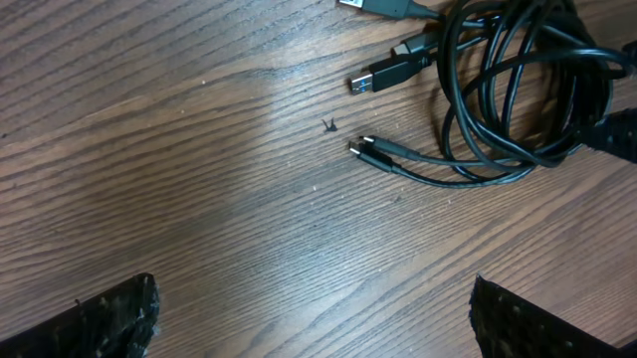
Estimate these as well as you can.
Is the pointing axis of your fingers within 1.7 centimetres of the small plug at x=366, y=149?
No
I need to line up with the USB plug at x=384, y=76. How far sideways? Reply in plain English.
That's 3.7 centimetres to the right.
What distance is the small plug at x=366, y=149 from the camera at? Reply in plain English.
Somewhere near 19.4 centimetres.
how far in front of the tool tip is the USB plug at x=384, y=76, along the approach
Reply in plain English.
Approx. 12.0 centimetres.
For the gripper to line up with the USB plug at x=384, y=76, what vertical move in the tool frame is needed? Reply in plain English.
Offset is 4.4 centimetres up.
